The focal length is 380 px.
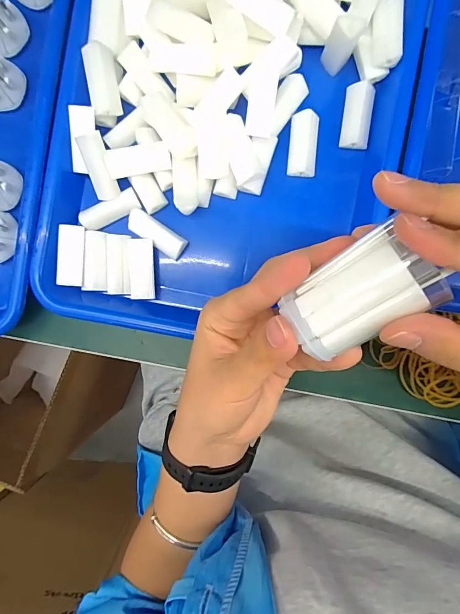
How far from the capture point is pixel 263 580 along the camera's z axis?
0.707 feet

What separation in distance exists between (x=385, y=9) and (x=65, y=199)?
0.267 metres

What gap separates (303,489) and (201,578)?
13.9 centimetres

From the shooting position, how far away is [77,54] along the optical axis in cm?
27.4

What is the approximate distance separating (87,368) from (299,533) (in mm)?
468

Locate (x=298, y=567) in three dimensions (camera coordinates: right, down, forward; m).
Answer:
(0.040, 0.150, 0.218)

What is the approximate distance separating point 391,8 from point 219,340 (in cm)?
26.1

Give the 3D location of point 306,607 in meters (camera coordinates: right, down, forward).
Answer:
(0.040, 0.155, 0.196)

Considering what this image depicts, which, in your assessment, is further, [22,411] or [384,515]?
[22,411]

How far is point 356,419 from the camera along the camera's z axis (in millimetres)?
366

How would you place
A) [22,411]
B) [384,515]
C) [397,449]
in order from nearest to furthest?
1. [384,515]
2. [397,449]
3. [22,411]

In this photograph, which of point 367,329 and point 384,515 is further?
point 384,515

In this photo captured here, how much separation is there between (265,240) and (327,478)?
20.2 centimetres

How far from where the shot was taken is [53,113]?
10.87 inches

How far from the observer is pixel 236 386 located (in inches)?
7.72

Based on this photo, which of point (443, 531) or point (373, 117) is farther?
point (373, 117)

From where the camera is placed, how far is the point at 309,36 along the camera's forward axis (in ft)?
0.923

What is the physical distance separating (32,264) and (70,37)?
0.545 feet

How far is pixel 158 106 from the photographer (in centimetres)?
26.6

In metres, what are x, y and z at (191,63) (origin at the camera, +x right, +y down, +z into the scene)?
(-0.027, -0.172, 0.269)

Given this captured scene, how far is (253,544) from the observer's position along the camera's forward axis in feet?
0.804

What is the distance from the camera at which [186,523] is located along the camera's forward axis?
28.0 cm

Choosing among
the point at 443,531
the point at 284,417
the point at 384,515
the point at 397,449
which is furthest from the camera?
the point at 284,417
